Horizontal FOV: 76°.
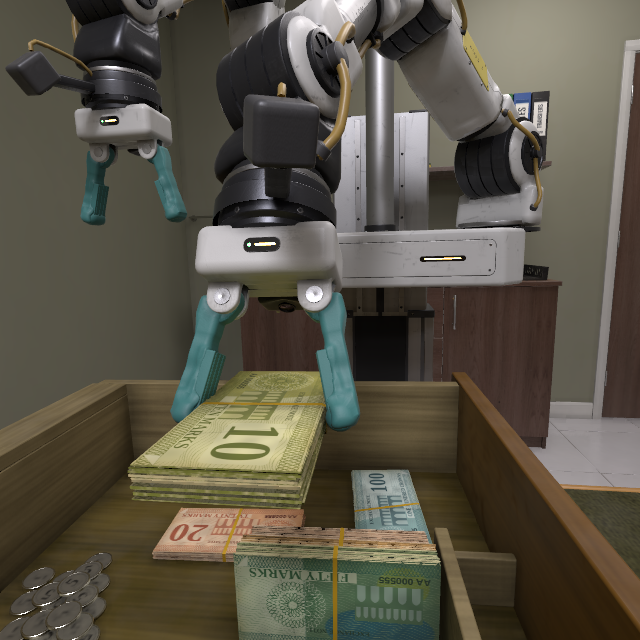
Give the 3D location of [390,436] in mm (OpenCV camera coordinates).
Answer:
(86, 143, 504)

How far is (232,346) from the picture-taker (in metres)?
2.705

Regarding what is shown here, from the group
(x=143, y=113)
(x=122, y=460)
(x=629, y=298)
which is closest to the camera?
(x=143, y=113)

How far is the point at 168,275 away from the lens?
2.403 meters

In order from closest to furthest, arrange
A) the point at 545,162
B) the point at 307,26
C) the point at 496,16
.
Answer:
1. the point at 307,26
2. the point at 545,162
3. the point at 496,16

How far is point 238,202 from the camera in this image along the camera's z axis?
209 mm

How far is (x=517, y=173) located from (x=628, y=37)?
7.760 feet

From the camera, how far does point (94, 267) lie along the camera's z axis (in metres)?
1.778

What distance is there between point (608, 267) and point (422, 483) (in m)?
2.396

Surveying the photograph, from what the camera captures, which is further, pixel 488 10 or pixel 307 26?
pixel 488 10

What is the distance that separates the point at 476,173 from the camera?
61.2 cm

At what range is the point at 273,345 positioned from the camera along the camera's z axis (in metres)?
2.199

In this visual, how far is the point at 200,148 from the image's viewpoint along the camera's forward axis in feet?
8.256

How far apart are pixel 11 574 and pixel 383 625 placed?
31.7 centimetres

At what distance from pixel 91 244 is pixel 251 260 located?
6.039ft

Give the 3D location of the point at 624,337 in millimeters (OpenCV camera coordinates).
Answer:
(1747, 100, 2361)

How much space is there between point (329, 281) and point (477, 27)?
2.653 metres

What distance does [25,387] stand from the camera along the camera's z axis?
1431 mm

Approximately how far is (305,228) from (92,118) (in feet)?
0.963

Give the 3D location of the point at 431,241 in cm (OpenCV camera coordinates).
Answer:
(15.5, -10.9, 57.4)

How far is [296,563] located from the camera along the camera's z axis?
27.6 cm

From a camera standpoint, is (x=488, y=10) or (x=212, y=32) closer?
(x=488, y=10)

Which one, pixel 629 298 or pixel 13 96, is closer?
pixel 13 96
